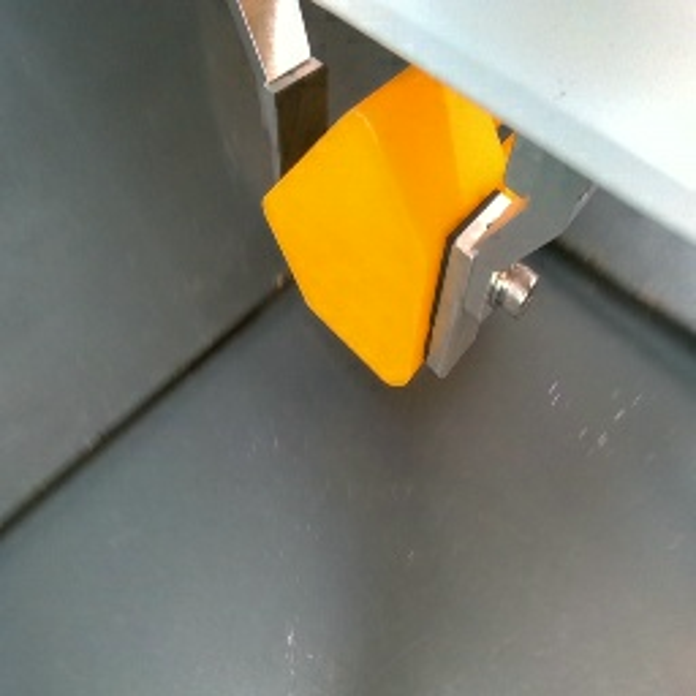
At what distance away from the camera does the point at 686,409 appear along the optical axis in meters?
0.166

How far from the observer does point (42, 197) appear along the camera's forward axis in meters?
0.149

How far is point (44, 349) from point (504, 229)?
0.507ft

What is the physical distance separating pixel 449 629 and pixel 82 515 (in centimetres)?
13.2

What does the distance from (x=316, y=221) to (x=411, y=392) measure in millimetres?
68

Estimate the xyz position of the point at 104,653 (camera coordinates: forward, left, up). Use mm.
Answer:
(133, 74, -72)

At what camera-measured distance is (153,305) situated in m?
0.168

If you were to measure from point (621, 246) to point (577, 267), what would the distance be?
0.062 feet

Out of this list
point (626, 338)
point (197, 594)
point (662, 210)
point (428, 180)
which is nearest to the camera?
point (662, 210)

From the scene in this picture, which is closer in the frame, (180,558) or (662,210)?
(662,210)

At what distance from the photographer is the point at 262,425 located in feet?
0.556

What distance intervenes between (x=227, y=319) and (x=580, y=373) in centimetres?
14.9

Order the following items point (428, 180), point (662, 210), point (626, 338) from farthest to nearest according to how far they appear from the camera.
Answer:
point (626, 338)
point (428, 180)
point (662, 210)

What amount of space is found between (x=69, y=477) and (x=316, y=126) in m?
0.137

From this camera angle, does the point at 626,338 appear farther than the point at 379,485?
Yes

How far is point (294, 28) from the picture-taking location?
14.6 cm

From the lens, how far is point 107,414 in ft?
0.528

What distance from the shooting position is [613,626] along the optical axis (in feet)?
0.433

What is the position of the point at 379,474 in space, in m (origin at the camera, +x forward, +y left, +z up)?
(0.158, -0.015, -0.034)

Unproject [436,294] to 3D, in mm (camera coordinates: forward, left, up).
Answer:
(126, -28, 12)

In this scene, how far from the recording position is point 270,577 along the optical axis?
0.143 meters

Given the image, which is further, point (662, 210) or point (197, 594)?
point (197, 594)

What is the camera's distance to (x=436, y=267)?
119 millimetres
